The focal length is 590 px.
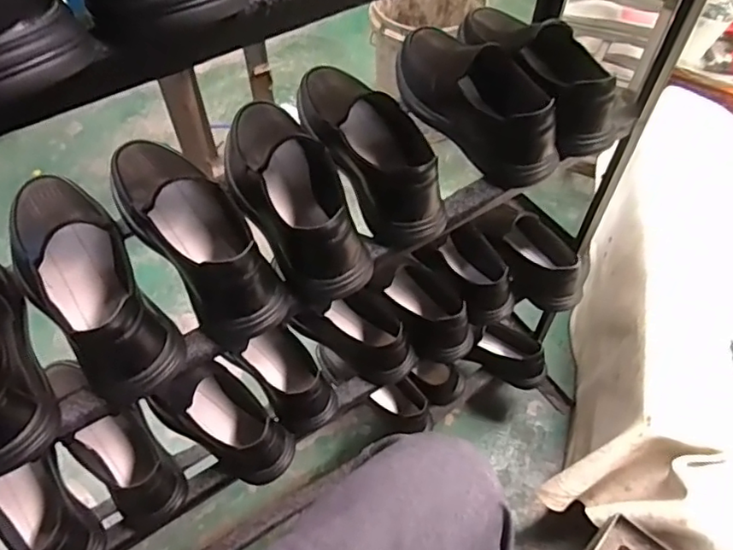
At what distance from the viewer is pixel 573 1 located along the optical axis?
1.381 meters

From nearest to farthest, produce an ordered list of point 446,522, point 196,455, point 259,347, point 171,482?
1. point 446,522
2. point 171,482
3. point 259,347
4. point 196,455

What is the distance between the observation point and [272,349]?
0.862 metres

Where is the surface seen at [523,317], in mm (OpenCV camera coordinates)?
(324, 87, 1216)

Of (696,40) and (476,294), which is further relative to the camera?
(696,40)

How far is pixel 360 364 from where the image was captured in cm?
84.2

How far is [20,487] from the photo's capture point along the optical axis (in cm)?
74.3

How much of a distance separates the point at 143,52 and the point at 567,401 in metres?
1.121

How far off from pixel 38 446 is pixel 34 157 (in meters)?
1.457

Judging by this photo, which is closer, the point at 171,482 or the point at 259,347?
the point at 171,482

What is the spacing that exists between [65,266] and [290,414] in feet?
1.081

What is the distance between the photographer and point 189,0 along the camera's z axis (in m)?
0.299

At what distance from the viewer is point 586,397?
3.619 feet

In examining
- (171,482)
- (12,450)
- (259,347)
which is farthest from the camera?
(259,347)

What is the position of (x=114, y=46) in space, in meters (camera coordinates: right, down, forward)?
(-0.132, -0.120, 0.309)

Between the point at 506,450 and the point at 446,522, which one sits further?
the point at 506,450

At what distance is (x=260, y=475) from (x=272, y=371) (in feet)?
0.485

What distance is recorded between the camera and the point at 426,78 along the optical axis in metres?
0.687

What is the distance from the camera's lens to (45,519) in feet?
2.332

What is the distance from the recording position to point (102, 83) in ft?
1.034

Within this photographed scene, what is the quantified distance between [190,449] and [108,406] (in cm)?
62.3

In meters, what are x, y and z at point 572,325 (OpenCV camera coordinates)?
(0.449, 0.111, 1.282)

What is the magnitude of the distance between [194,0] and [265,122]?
1.176ft
